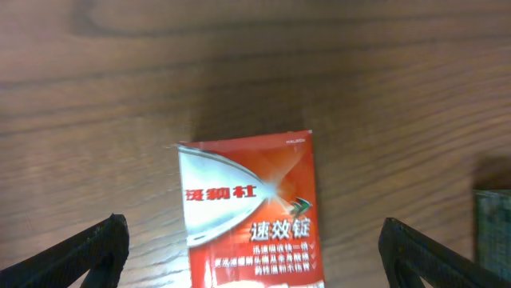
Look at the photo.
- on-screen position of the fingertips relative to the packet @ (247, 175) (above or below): below
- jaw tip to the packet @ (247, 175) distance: 3.8 cm
